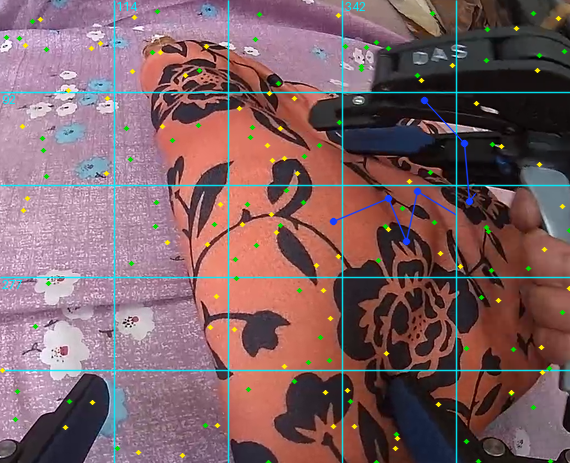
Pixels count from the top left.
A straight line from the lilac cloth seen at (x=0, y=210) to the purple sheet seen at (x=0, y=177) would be 3 centimeters long.
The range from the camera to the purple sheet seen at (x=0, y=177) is 16 centimeters.
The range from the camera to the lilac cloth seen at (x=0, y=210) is 14 centimeters.
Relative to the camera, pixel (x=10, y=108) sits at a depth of 20 centimeters.
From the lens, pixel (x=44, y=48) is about 27 centimeters away.
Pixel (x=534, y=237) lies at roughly 11 centimeters from the camera.
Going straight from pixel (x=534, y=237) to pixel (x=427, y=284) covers 5 centimeters.
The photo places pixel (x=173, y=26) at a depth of 34 centimeters.
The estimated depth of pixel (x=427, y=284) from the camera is 12 centimeters.
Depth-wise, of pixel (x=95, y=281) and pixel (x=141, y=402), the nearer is pixel (x=141, y=402).
